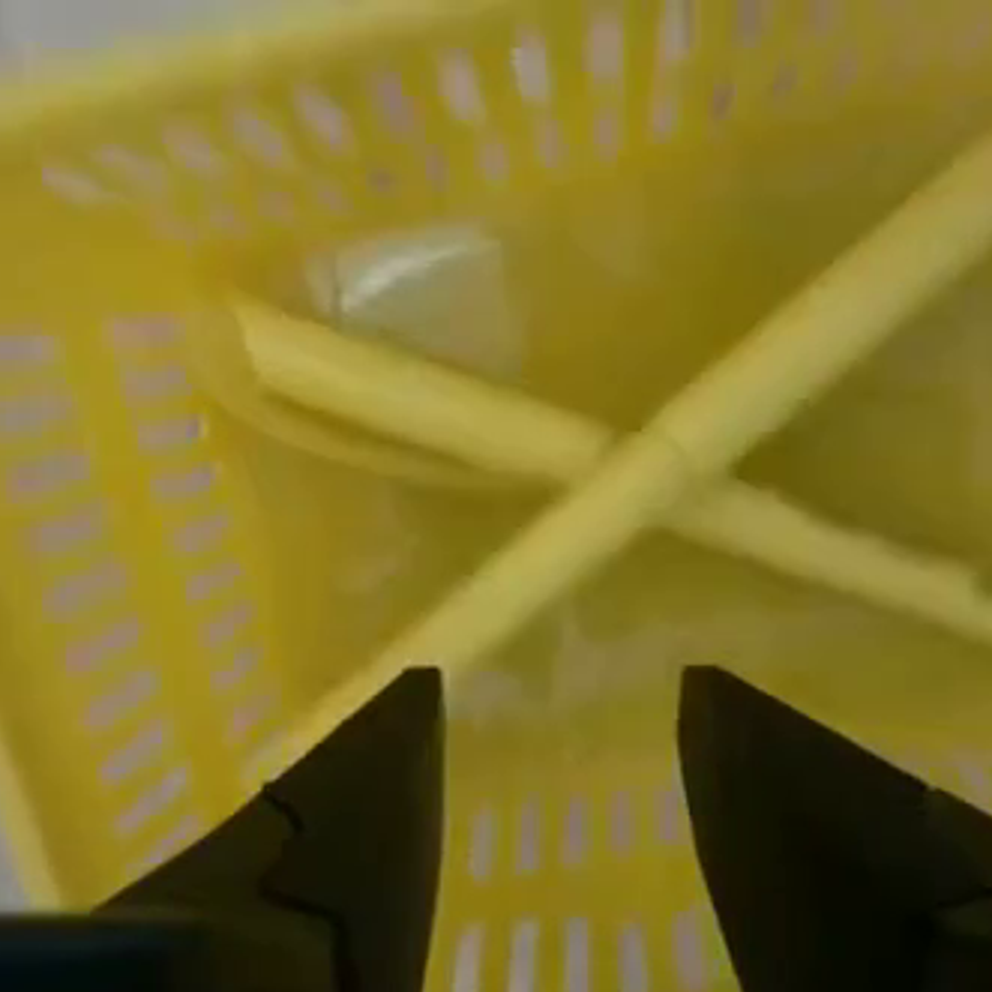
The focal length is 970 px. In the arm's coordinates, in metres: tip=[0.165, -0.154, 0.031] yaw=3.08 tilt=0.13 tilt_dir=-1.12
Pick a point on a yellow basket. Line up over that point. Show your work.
Yellow basket: at (528, 190)
Spot straight below the gripper: (564, 603)
Gap right in the picture ~ -0.006 m
Gap up in the picture ~ 0.061 m
Picture right, in the arm's axes = (cos(yaw), sin(yaw)) = (cos(3.08), sin(3.08)) = (-0.998, 0.062)
Picture up, in the arm's axes = (-sin(yaw), cos(yaw)) = (-0.062, -0.998)
Move = gap right * picture right + gap up * picture up = -0.006 * (-0.998, 0.062) + 0.061 * (-0.062, -0.998) = (0.002, -0.061) m
Target = tip + move = (0.165, -0.154) + (0.002, -0.061) = (0.167, -0.215) m
Length of the move = sqrt(0.002**2 + (-0.061)**2) = 0.061 m
Lined up to begin with (within 0.02 m)? 0.061 >= 0.02, so no
